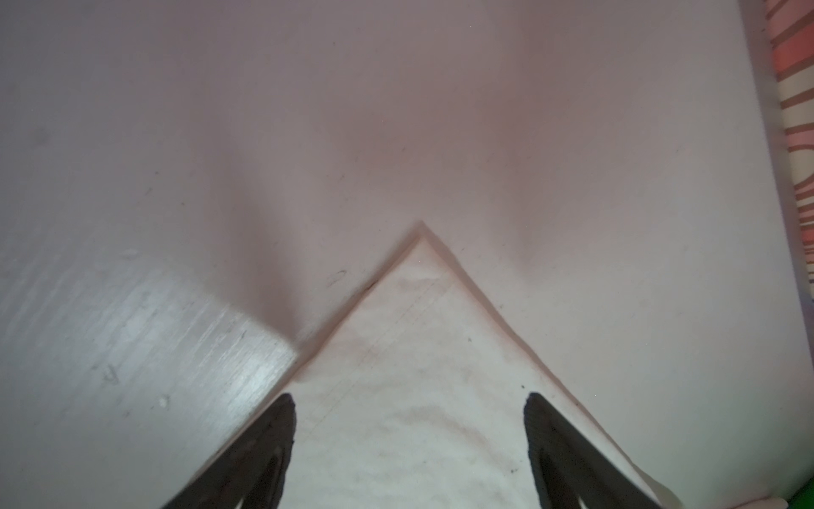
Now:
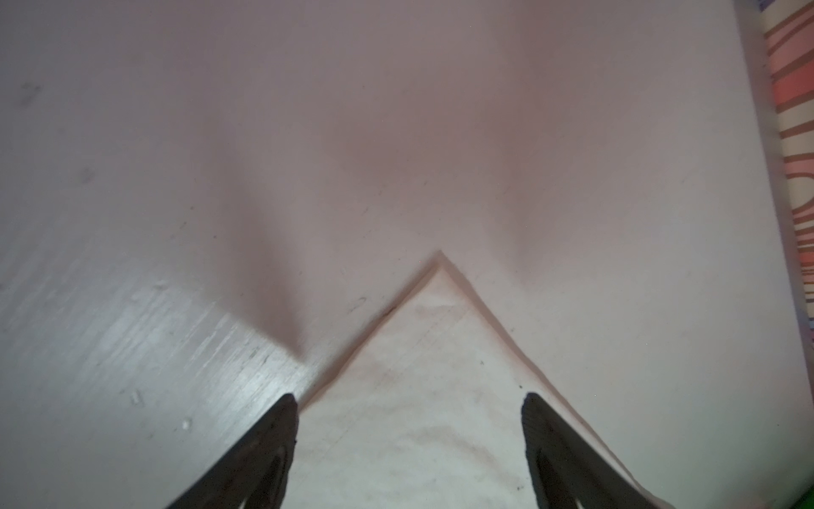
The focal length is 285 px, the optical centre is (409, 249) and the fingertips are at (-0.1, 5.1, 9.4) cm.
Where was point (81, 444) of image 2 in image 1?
[55, 422]
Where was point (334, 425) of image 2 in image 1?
[317, 403]
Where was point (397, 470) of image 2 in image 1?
[385, 451]
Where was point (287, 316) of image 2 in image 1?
[264, 289]
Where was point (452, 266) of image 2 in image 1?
[435, 238]
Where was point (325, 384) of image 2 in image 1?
[307, 360]
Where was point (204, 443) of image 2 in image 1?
[184, 420]
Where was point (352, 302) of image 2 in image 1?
[331, 275]
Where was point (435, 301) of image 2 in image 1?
[418, 274]
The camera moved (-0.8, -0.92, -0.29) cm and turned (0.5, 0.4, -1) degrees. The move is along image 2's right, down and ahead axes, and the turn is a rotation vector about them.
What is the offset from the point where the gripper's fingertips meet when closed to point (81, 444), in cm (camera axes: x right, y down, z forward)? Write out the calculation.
Same point in image 1: (55, 422)
Lens distortion: small
Corrected for the turn = (55, 422) rotated by (-0.5, -0.4, 1) degrees = (45, 421)
Disparity in x = 45 − 81 = -36 px
Pixels from centre = 45 − 409 = -364 px
Depth = (focal length × move right − pixels from centre × move ahead) / disparity = (285 × (-0.8) − (-364) × (-0.29)) / (-36) = (-228 − 105.56) / (-36) = -333.56 / (-36) = 9.3 cm
Right of the camera ≈ -10.7 cm
Down from the camera ≈ 5.9 cm
Offset = (right, down, depth) − fingertips = (-10.7, 5.9, 9.3) − (-0.1, 5.1, 9.4) = (-10.6, 0.8, -0.1) cm
Between the fingers? no
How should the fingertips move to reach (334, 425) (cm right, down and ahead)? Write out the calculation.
Same point in image 1: (317, 403)
Lens distortion: small
Corrected for the turn = (317, 403) rotated by (-0.5, -0.4, 1) degrees = (312, 405)
Disparity in x = 312 − 334 = -22 px
Pixels from centre = 312 − 409 = -97 px
Depth = (focal length × move right − pixels from centre × move ahead) / disparity = (285 × (-0.8) − (-97) × (-0.29)) / (-22) = (-228 − 28.13) / (-22) = -256.13 / (-22) = 11.6 cm
Right of the camera ≈ -3.1 cm
Down from the camera ≈ 6.7 cm
Offset = (right, down, depth) − fingertips = (-3.1, 6.7, 11.6) − (-0.1, 5.1, 9.4) = (-3.0, 1.6, 2.2) cm
Between the fingers? no
